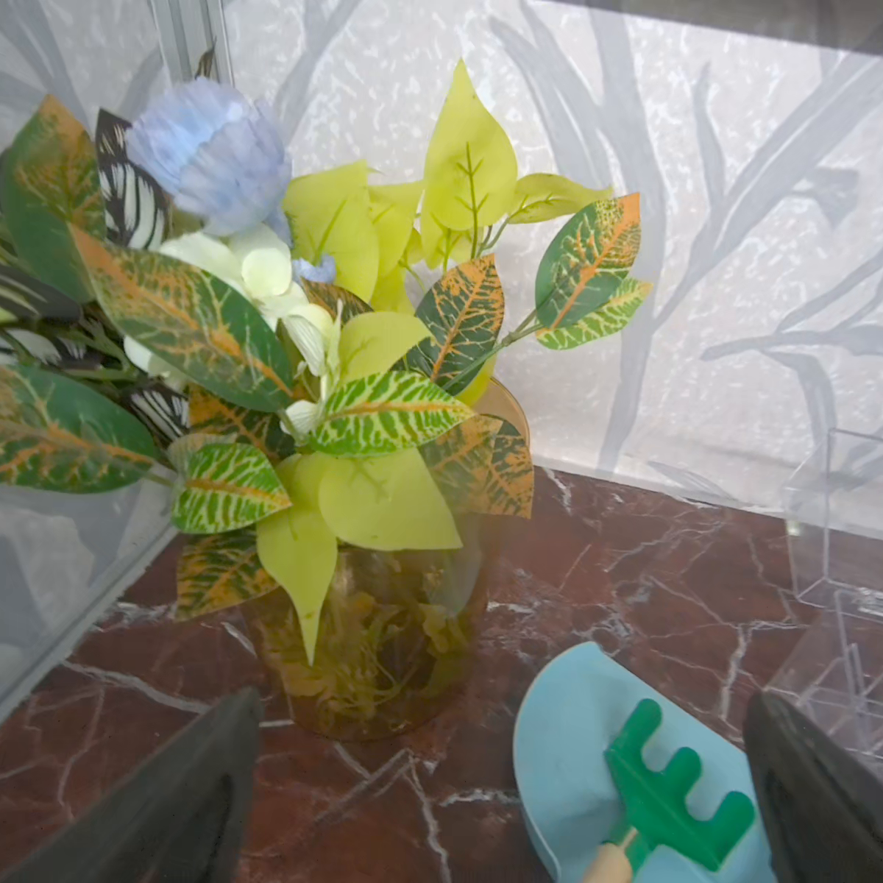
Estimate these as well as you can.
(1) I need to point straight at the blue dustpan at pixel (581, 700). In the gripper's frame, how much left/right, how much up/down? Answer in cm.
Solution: right by 5.4 centimeters; down by 19.6 centimeters
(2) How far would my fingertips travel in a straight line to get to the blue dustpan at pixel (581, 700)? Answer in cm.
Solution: 25.3 centimeters
